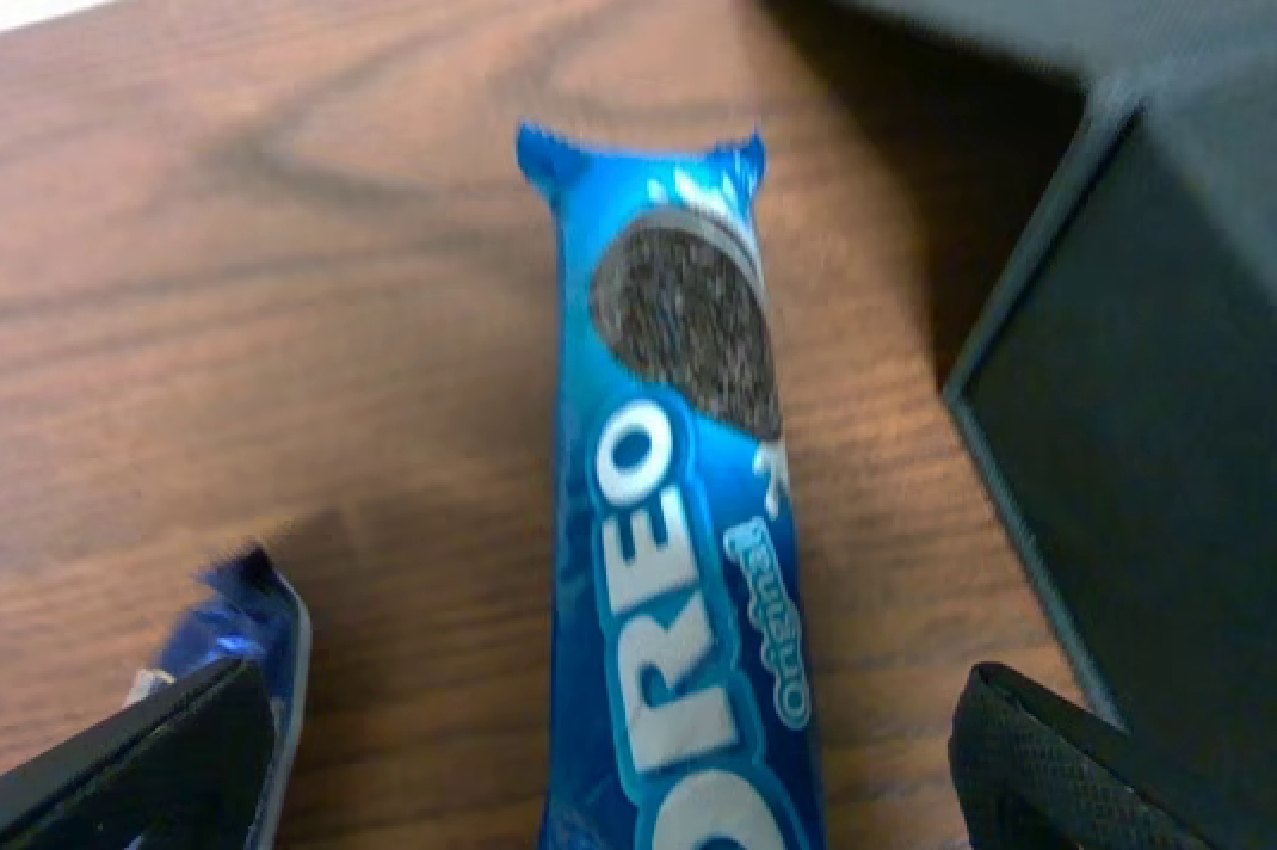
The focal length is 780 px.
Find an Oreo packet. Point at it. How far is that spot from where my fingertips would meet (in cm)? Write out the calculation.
Where the fingertips would meet: at (597, 705), depth: about 9.5 cm
Oreo packet: at (686, 779), depth: about 10.8 cm
Forward = object depth - fingertip depth = 10.8 - 9.5 = 1.3 cm
Right of the fingertips: about 1.2 cm
Down from the fingertips: about 1.5 cm
Distance = sqrt(forward^2 + right^2 + down^2) = sqrt(1.3^2 + 1.2^2 + 1.5^2) = 2.3 cm
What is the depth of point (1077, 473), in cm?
12.8
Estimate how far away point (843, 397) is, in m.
0.171
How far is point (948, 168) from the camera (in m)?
0.193
